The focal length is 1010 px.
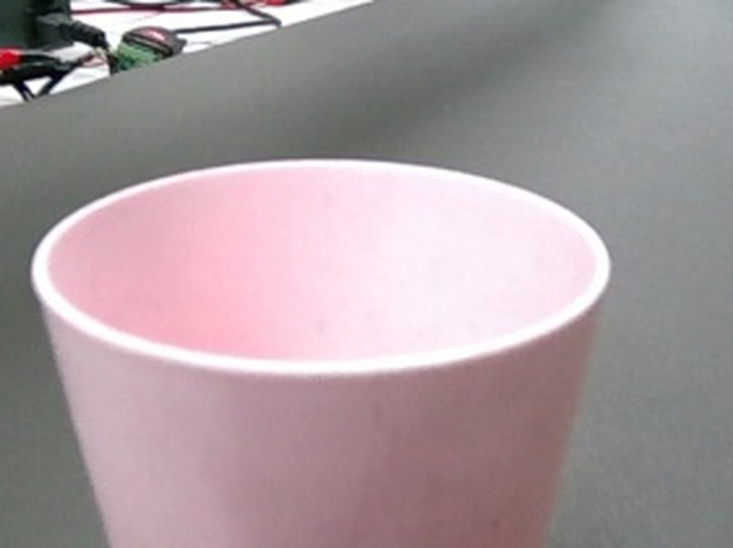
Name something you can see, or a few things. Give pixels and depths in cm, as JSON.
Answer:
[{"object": "cup", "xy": [319, 468], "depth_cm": 11.1}]

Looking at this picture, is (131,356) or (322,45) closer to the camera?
(131,356)

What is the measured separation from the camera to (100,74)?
643 millimetres

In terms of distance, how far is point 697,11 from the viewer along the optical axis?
935 millimetres

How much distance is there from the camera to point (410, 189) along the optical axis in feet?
0.550

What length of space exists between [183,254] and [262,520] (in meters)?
0.058

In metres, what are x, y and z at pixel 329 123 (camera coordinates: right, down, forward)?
(-0.018, -0.076, 0.526)

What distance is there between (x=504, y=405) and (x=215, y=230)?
0.069 m

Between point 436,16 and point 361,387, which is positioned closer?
point 361,387

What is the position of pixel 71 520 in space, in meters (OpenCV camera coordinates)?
(-0.062, 0.052, 0.215)

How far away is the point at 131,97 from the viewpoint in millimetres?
574

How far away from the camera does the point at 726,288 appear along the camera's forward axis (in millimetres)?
333

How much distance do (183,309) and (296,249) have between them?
0.021m

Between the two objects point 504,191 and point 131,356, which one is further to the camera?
point 504,191

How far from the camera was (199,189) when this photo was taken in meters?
0.163

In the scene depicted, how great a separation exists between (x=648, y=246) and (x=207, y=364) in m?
0.290

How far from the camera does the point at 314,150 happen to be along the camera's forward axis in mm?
479

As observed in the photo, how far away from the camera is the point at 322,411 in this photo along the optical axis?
106 mm
